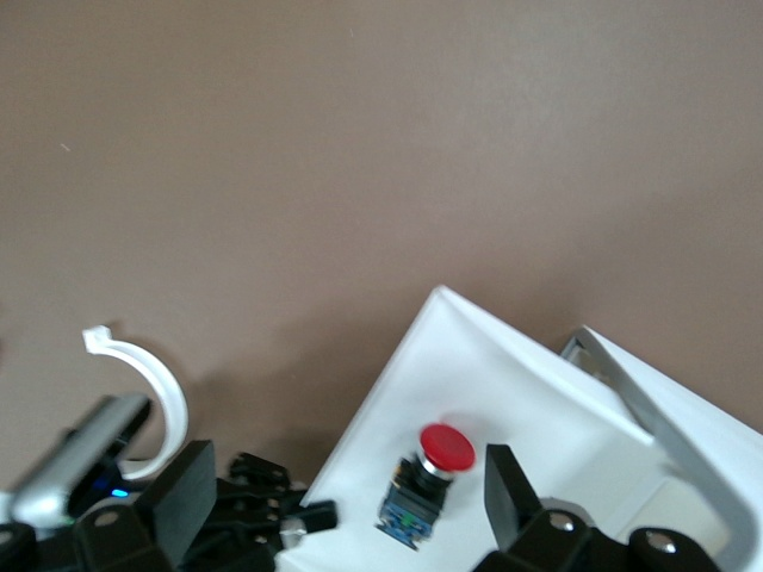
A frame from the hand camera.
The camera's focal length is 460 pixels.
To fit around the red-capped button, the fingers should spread 3.7 centimetres.
